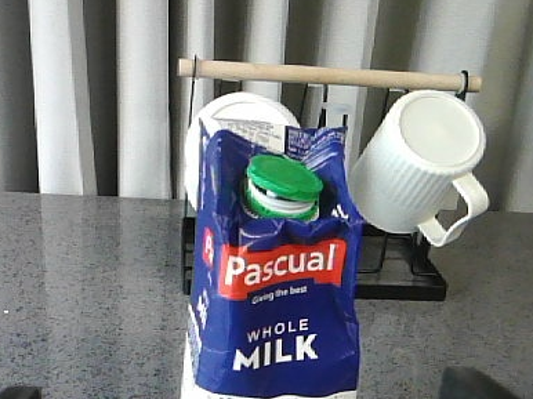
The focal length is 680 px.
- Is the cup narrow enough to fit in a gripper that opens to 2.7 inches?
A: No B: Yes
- A
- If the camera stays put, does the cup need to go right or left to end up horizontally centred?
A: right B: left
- B
